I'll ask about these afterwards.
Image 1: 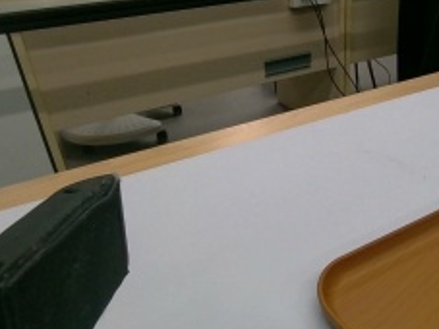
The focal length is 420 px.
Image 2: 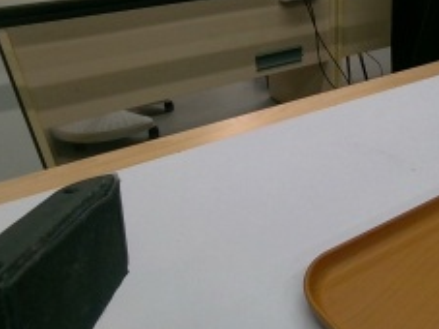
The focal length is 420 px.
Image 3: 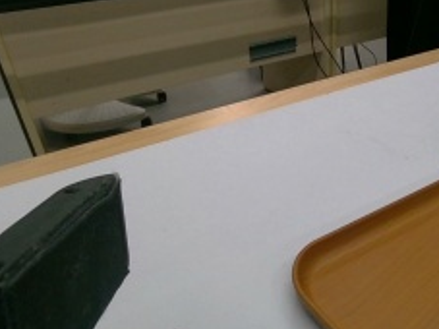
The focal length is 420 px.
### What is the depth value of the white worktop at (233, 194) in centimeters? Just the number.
33

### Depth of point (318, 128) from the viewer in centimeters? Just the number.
41

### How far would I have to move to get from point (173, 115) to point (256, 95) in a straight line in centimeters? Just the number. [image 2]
47

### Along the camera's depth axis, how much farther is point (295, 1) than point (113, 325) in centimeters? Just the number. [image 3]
128

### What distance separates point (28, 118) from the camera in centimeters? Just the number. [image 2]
133

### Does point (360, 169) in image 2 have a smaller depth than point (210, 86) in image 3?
Yes.

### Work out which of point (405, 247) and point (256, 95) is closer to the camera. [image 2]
point (405, 247)

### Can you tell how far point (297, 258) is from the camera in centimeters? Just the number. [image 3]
24

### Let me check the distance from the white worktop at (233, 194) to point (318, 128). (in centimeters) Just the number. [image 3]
14

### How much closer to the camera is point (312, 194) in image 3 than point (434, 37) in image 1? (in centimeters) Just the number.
104

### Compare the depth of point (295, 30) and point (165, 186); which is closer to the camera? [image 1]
point (165, 186)

